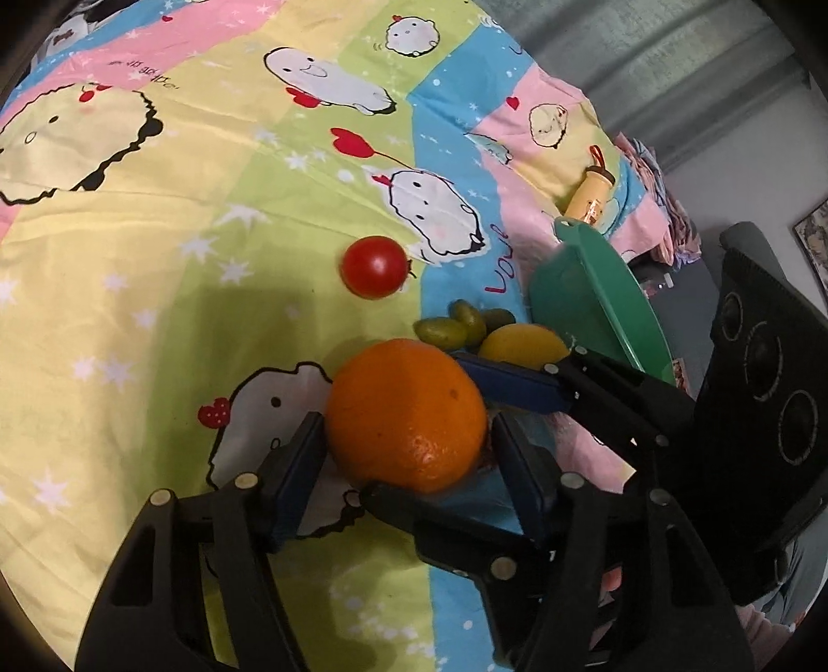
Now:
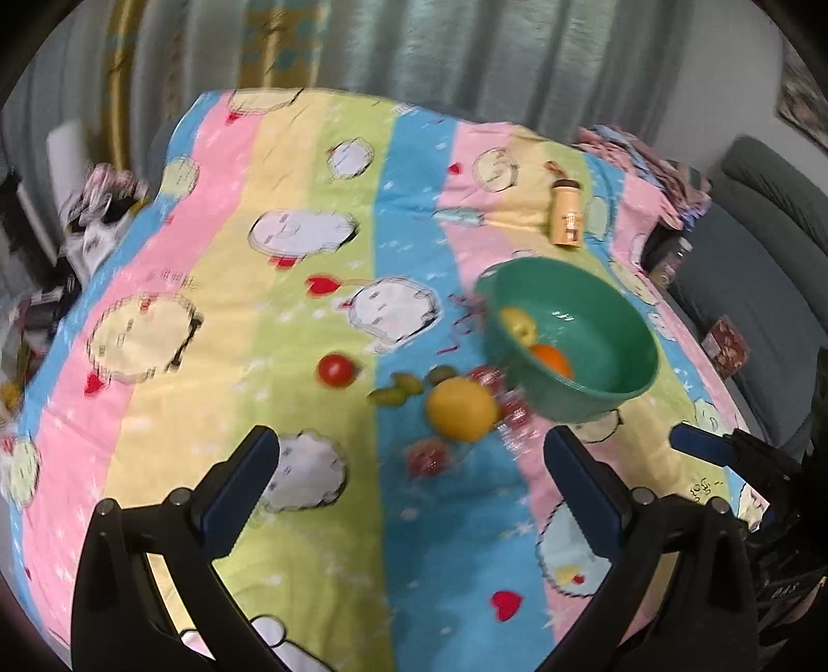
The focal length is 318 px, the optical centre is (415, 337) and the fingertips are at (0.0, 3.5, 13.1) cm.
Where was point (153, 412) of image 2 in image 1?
[28, 266]
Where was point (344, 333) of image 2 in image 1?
[380, 214]
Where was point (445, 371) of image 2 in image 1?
[504, 317]
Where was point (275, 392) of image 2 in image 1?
[260, 272]
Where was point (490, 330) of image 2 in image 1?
[548, 284]
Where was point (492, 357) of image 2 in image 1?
[546, 317]
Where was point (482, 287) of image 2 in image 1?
[563, 233]
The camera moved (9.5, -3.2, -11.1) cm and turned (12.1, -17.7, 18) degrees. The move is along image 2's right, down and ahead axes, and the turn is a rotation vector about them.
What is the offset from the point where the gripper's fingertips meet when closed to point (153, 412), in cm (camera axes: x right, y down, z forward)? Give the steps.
Match in image 1: (28, 266)
Lens distortion: too large to triangulate
Depth by eye: about 20.8 cm
Right of the camera: about -23.5 cm
Down from the camera: about 6.7 cm
Offset = (right, down, depth) - fingertips = (-23.5, 6.7, 20.8) - (0.0, 3.5, 13.1) = (-23.5, 3.2, 7.7) cm
Would closing now pinch that exact spot? no
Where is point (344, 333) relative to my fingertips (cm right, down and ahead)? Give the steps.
Match in image 1: (380, 214)
Lens distortion: small
Without the rotation = (380, 214) rotated by (-12.1, 17.7, -18) degrees = (453, 287)
Parallax in x = 453 - 344 = 109 px
Pixels from centre = 453 - 415 = 38 px
Depth = (focal length * move right - pixels from centre * move ahead) / parallax = (318 * 9.5 - 38 * (-11.1)) / 109 = (3021 - (-421.8)) / 109 = 3442.8 / 109 = 31.6 cm
Right of the camera: about -7.2 cm
Down from the camera: about -0.5 cm
Offset = (right, down, depth) - fingertips = (-7.2, -0.5, 31.6) - (0.0, 3.5, 13.1) = (-7.2, -4.0, 18.5) cm
Would closing now pinch that exact spot? no
